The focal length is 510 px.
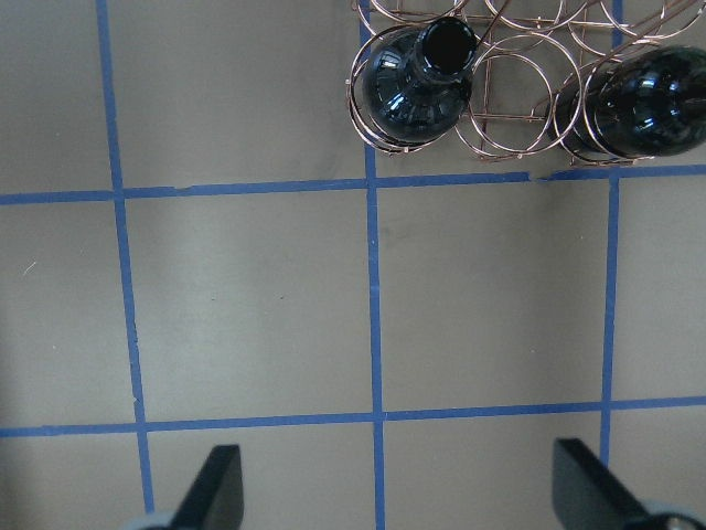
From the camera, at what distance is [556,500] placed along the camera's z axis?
0.468 feet

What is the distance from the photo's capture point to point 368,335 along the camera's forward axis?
51.4 cm

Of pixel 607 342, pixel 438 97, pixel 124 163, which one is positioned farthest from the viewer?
pixel 607 342

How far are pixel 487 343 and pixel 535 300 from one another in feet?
0.213

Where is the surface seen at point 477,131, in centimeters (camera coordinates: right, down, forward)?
(10.8, -11.9, 47.0)

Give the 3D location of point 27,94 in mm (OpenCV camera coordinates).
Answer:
(-312, -157, 475)

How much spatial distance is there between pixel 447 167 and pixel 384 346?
0.188 meters

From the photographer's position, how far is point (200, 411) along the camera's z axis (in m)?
0.523

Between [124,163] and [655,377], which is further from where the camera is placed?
[655,377]

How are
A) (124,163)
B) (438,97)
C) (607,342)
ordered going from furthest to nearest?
1. (607,342)
2. (124,163)
3. (438,97)

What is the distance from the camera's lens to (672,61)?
323 mm

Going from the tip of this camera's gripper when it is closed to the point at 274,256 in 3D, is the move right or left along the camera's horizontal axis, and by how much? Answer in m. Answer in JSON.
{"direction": "left", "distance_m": 0.095}

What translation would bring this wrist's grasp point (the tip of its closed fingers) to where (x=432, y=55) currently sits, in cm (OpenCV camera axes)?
(2.3, -15.5, 7.5)

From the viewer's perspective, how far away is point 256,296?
0.507 metres

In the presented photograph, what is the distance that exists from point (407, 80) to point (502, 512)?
1.529 feet

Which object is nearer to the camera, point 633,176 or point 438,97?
point 438,97

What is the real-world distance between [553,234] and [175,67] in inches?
15.51

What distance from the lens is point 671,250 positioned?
0.506m

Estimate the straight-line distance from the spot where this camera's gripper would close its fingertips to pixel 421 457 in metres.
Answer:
0.406

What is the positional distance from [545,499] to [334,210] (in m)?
0.380

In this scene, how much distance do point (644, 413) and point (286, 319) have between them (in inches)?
15.17

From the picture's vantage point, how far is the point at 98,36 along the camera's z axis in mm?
468

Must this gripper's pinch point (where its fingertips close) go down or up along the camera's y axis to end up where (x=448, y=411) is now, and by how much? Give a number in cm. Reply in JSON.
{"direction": "down", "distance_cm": 9.5}

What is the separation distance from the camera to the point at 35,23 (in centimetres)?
46.6

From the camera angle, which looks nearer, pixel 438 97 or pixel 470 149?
pixel 438 97

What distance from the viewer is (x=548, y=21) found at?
470mm

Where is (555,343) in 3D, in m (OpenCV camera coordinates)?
(0.199, 0.084, 0.518)
